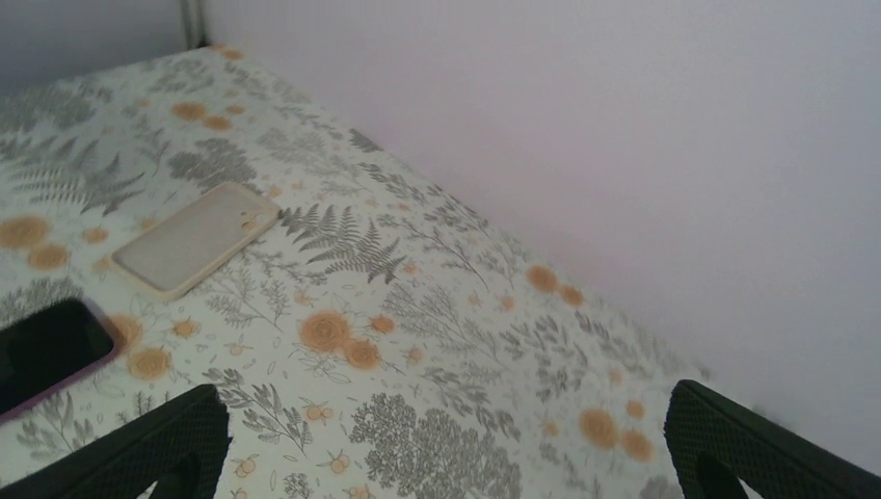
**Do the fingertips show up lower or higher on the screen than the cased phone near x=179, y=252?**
lower

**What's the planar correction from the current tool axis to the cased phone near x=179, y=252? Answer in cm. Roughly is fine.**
left by 26, down by 11

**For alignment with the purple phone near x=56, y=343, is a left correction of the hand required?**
yep

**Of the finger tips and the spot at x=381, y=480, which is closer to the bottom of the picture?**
the spot at x=381, y=480

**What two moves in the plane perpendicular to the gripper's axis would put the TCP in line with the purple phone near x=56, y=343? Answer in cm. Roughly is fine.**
left by 31, down by 14

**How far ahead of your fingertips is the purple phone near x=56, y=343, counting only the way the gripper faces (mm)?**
200

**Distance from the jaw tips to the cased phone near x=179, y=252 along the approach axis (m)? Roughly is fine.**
0.31

